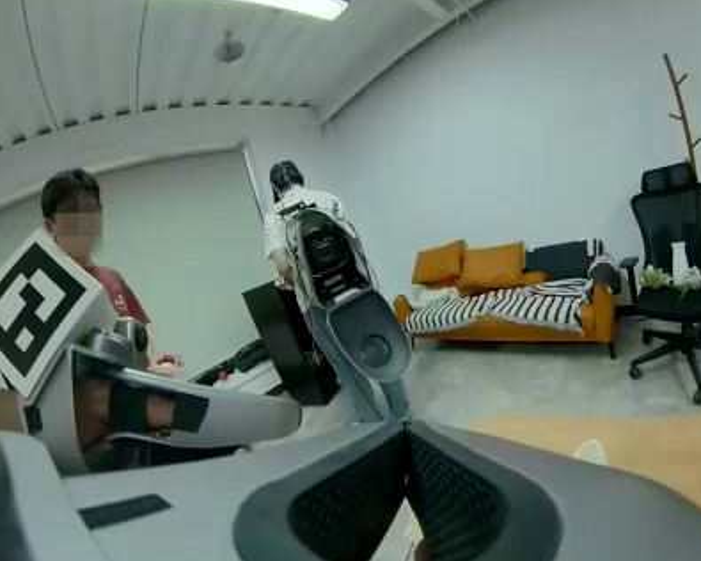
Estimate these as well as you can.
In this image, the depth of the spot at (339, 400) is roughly 2.05 m.
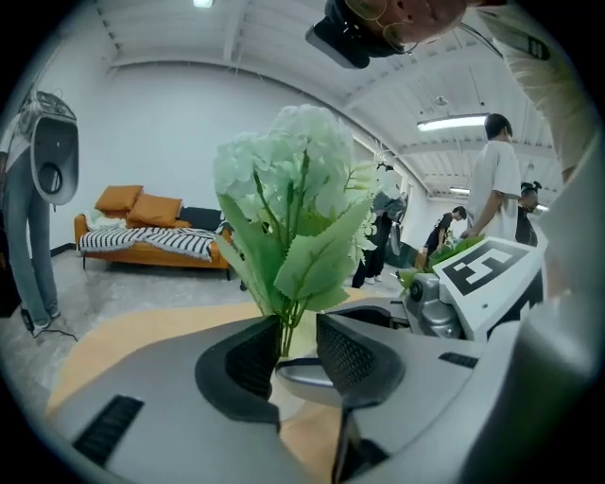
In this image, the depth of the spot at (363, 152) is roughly 2.50 m.
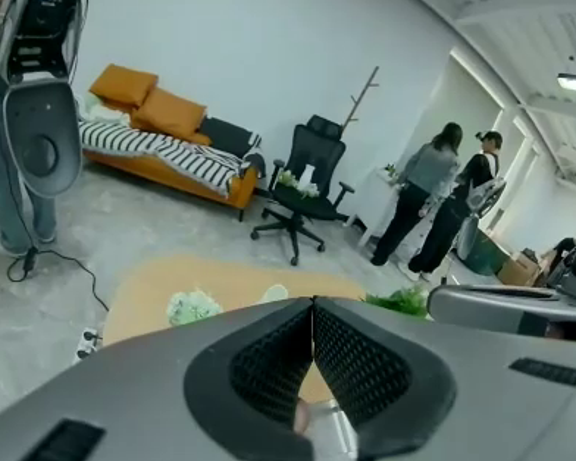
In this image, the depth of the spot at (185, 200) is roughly 1.82 m.
